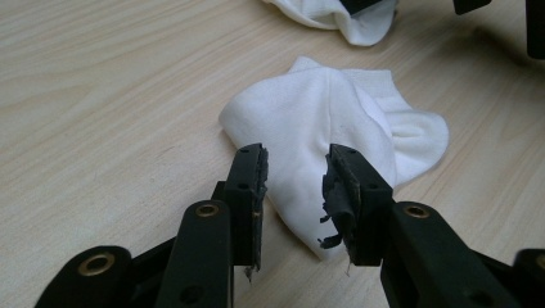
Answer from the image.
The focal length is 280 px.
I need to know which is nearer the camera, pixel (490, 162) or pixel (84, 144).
Pixel (84, 144).

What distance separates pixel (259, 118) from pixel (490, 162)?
approx 136 mm

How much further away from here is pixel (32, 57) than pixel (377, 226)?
Depth difference is 84 mm.

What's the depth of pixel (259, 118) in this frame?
It's about 112 mm away.

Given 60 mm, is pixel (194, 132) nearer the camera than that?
No.

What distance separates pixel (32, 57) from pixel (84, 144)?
It's about 70 mm.

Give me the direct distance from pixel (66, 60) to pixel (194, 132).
Estimated: 89 mm.

